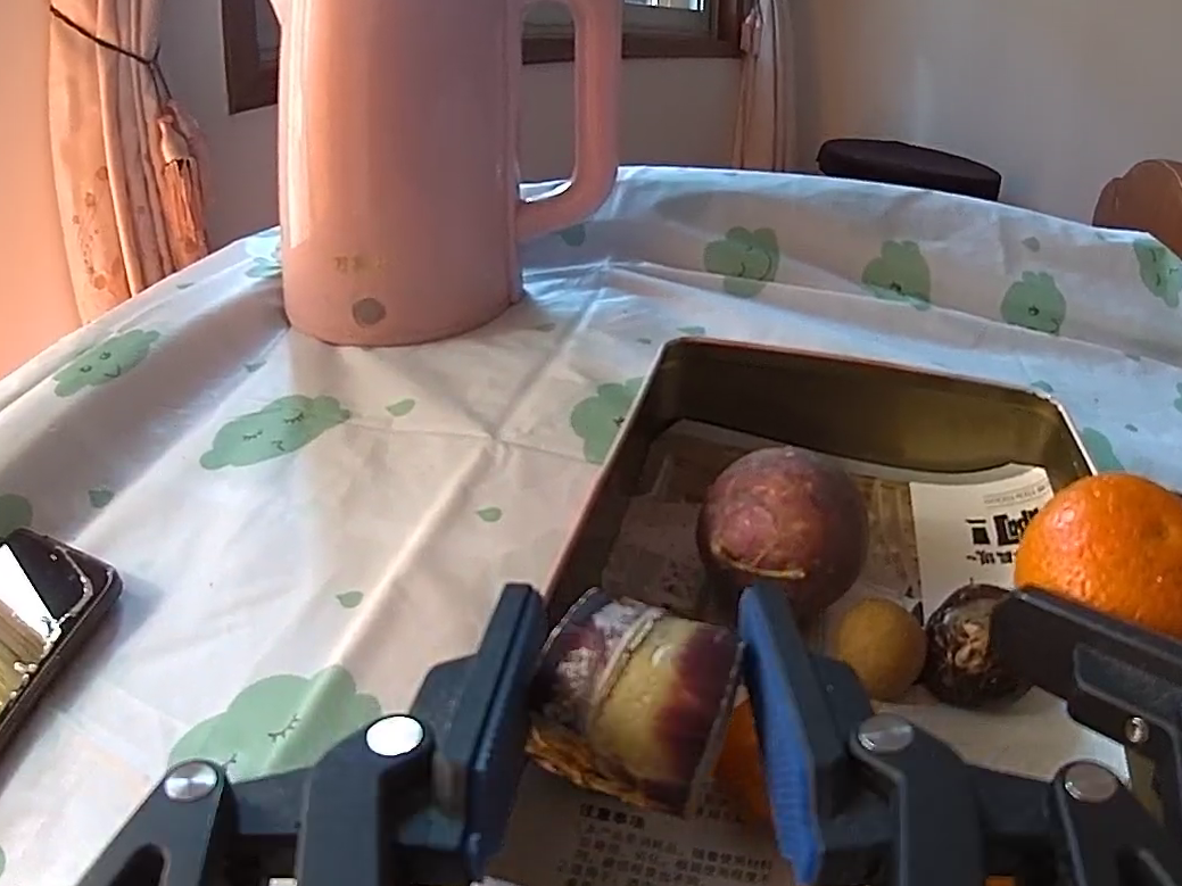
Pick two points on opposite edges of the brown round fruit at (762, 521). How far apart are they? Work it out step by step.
Real span ≈ 4.6 cm
Edge pixels: (704, 502), (863, 556)
Apparent span = √((863 - 704)² + (556 - 502)²) = 168 px
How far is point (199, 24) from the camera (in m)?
0.706
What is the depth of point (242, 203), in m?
0.897
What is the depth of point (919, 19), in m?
2.049
